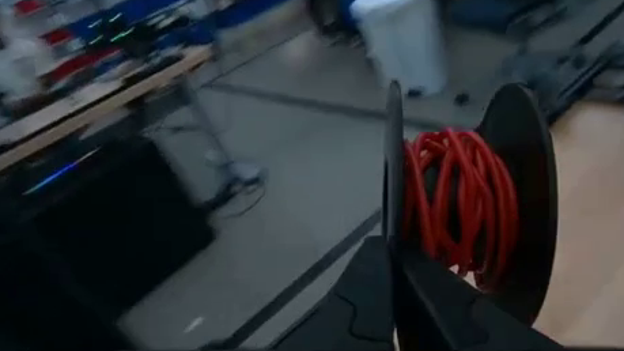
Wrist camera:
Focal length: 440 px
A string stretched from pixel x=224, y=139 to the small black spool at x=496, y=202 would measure 3223 mm.
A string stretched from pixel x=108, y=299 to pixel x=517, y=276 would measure 2042 mm.
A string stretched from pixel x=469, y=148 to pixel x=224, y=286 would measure 1826 mm.
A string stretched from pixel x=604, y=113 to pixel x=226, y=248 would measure 1785 mm.
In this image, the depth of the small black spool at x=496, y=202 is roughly 119 mm.
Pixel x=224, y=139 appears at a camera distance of 3261 mm.
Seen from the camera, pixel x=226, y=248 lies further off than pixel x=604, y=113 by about 1563 mm.
